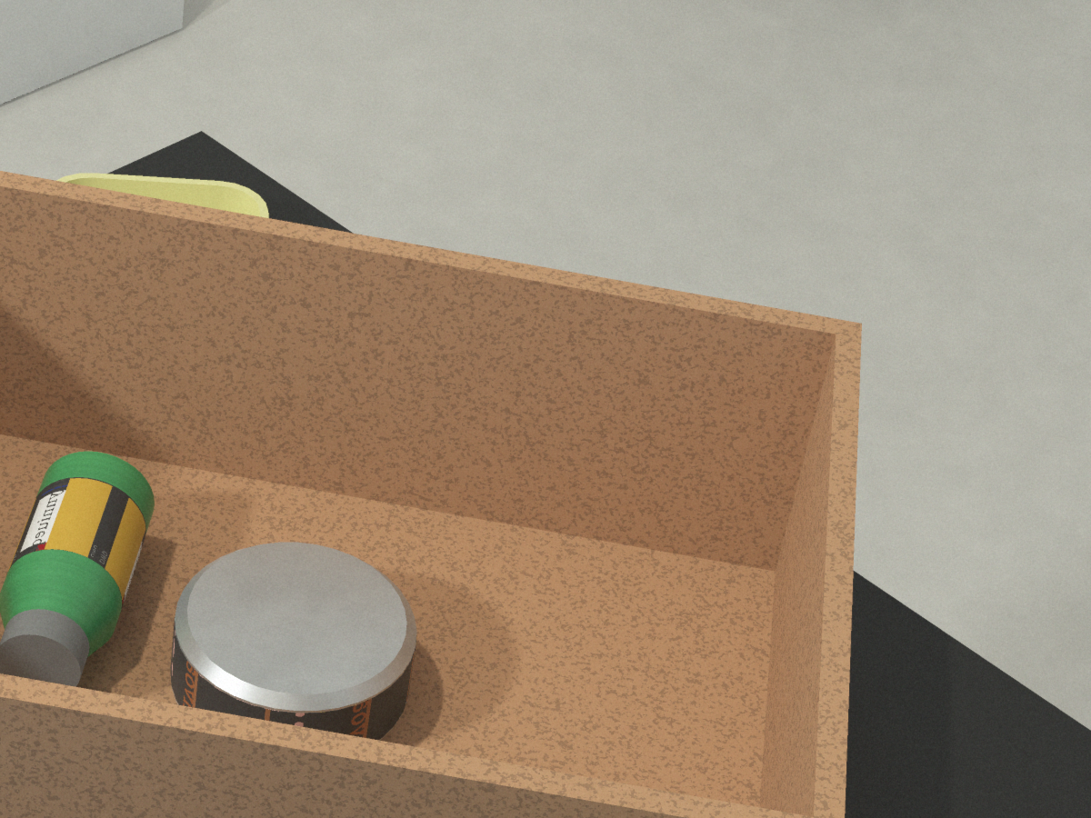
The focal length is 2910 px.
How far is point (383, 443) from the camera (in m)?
1.108
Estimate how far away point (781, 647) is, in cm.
105.0
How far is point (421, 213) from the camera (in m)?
2.439
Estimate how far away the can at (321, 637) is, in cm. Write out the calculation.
True size ~ 8.4 cm
Edge pixels: (175, 612), (413, 654)
Size in pixels = sqrt((413 - 175)**2 + (654 - 612)**2) = 242 px
Depth = focal length * true size / size in pixels = 2910 * 8.4 / 242 = 101.0 cm
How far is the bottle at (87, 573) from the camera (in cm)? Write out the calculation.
True size ~ 4.1 cm
Edge pixels: (16, 550), (127, 587)
Size in pixels = sqrt((127 - 16)**2 + (587 - 550)**2) = 117 px
Depth = focal length * true size / size in pixels = 2910 * 4.1 / 117 = 102.0 cm
